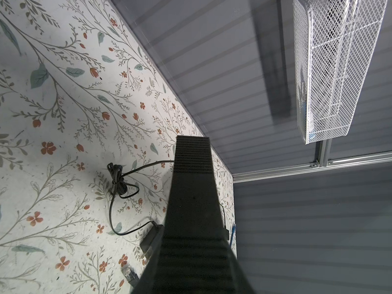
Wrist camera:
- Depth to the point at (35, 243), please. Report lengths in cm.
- 18.1 cm.
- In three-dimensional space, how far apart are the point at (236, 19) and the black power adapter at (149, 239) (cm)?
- 50.5 cm.
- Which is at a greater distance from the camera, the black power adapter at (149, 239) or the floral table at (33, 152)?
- The black power adapter.
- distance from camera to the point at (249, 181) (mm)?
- 1005 mm.
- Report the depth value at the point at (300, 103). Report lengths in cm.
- 50.5 cm.
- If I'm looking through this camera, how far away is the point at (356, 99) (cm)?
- 40.3 cm.
